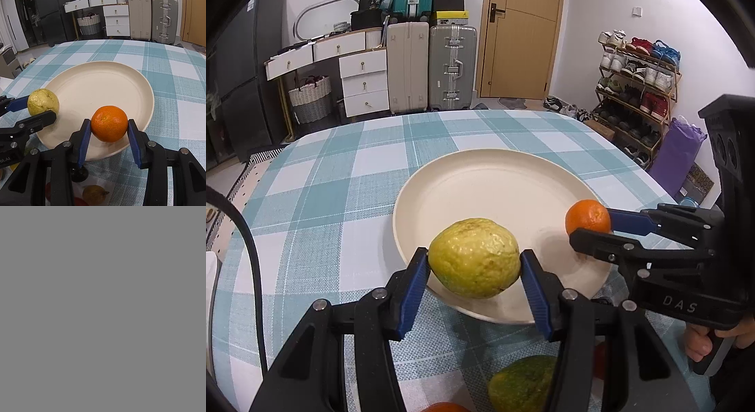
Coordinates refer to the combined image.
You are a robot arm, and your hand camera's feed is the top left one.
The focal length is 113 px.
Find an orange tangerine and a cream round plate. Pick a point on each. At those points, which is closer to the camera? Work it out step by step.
Orange tangerine: at (109, 123), depth: about 10.5 cm
Cream round plate: at (96, 85), depth: about 21.3 cm
Depths: 10.5 < 21.3
Closer to the camera: orange tangerine
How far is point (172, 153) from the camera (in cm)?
6.9
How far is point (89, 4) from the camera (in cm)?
115.7
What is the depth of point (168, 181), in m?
0.09
